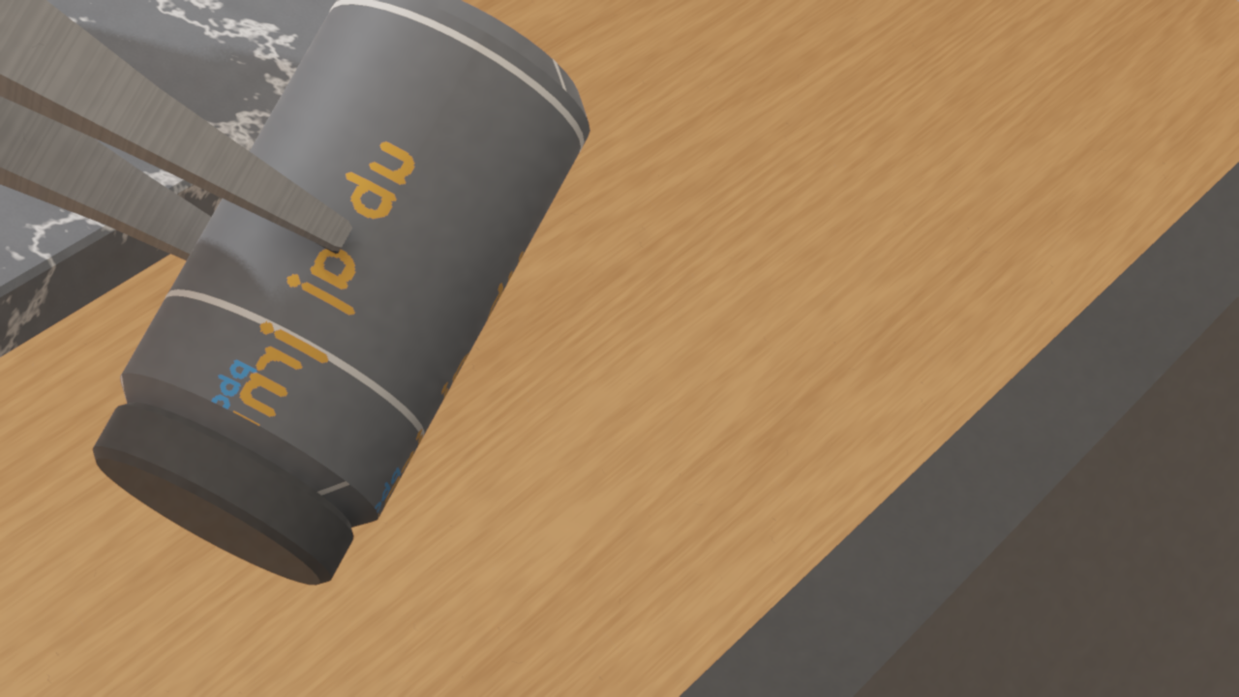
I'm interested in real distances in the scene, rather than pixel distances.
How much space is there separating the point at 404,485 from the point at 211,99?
1444 millimetres

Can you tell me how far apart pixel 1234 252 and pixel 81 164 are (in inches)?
12.22

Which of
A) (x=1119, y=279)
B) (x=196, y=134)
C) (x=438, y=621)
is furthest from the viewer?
(x=438, y=621)

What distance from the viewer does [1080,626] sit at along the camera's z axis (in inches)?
29.54

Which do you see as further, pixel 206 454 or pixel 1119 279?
pixel 206 454

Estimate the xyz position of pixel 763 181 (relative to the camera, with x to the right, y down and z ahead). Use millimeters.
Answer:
(123, -143, 3148)

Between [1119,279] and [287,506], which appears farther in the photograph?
[287,506]

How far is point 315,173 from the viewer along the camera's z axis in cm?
85.0

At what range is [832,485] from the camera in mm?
2800

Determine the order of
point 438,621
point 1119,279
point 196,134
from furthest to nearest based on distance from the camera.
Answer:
1. point 438,621
2. point 196,134
3. point 1119,279

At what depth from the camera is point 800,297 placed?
301.0 centimetres

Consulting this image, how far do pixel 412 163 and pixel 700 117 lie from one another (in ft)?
7.77

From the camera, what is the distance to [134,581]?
247.3cm

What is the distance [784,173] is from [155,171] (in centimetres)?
202.3

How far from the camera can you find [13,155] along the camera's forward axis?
0.90 m

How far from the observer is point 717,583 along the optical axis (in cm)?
265.6

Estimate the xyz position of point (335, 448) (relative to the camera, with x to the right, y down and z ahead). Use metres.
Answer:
(-0.065, 0.023, 0.839)

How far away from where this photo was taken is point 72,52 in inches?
32.22

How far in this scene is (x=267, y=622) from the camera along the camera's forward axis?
2477 mm

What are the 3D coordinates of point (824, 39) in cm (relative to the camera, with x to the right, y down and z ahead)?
(18.8, -28.5, 339.4)

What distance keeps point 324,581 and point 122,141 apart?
115 millimetres

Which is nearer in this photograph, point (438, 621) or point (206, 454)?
point (206, 454)

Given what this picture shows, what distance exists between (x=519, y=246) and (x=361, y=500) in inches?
2.86
